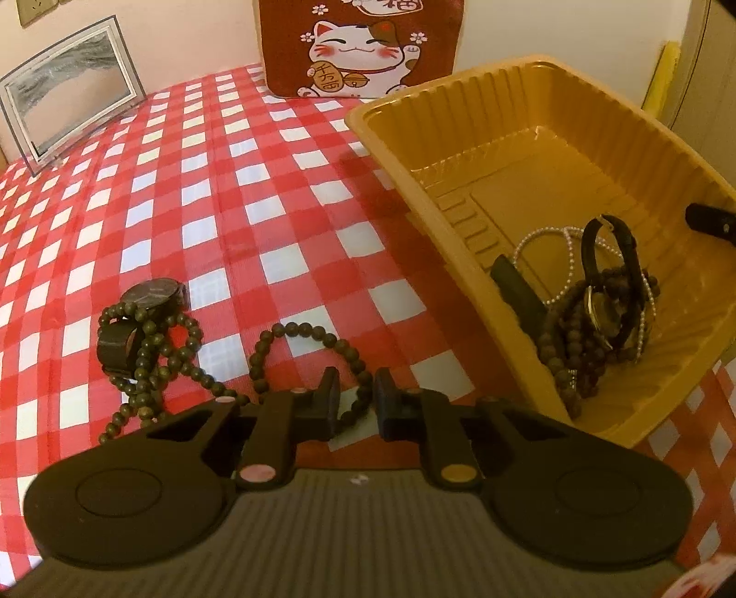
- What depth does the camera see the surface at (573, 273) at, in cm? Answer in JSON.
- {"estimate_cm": 18.7}
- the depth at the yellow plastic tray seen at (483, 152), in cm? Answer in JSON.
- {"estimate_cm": 25.8}
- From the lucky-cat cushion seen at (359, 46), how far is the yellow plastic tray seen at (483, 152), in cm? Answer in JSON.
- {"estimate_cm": 19.4}
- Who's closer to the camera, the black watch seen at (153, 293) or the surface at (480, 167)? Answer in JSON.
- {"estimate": "black watch seen at (153, 293)"}
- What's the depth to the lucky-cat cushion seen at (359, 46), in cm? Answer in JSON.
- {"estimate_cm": 31.1}
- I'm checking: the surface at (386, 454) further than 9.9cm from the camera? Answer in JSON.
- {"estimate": true}
